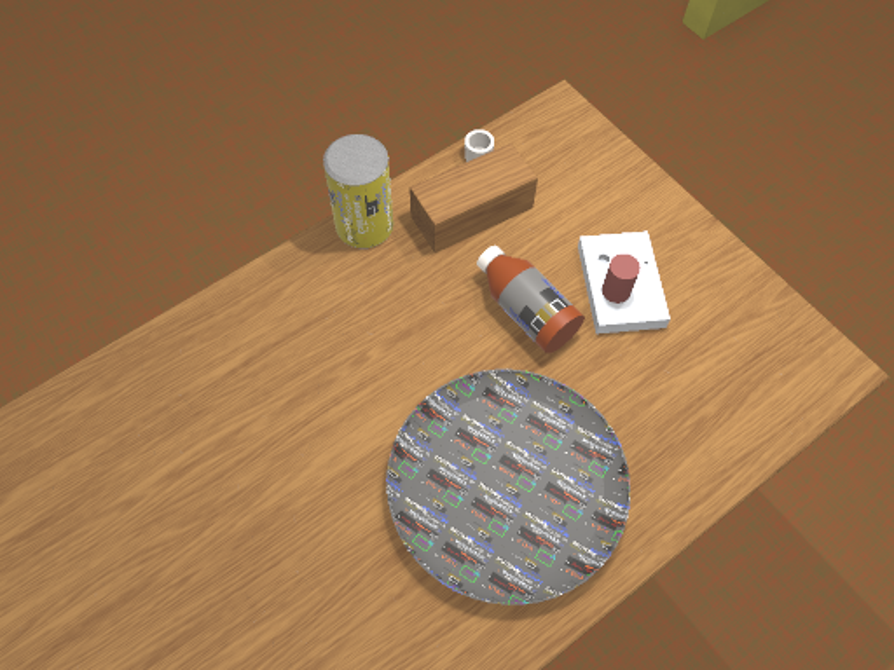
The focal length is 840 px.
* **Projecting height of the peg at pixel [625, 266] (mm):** 49
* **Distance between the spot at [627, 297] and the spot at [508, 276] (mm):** 131
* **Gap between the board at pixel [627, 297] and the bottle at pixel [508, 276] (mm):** 17
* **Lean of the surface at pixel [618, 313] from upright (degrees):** 89
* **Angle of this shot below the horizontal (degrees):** 62
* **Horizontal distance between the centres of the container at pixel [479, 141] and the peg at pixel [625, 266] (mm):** 244
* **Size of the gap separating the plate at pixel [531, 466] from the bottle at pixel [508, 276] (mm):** 25
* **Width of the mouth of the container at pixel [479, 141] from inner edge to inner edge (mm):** 26
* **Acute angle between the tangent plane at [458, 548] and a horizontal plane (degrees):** 0
